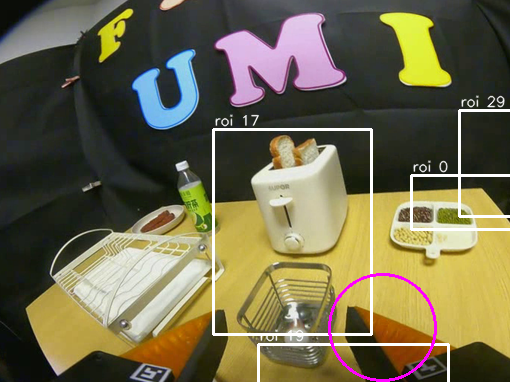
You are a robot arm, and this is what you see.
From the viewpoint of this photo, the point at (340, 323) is 236 millimeters away.
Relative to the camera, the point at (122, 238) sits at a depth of 591 millimeters.
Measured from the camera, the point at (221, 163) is 801 millimeters away.
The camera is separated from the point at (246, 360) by 218 millimeters.
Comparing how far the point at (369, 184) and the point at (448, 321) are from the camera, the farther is the point at (369, 184).
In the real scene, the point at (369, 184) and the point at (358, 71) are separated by 372 millimeters, point to point.
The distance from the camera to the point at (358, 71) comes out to 529 millimeters.
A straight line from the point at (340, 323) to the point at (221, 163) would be 669 millimeters long.
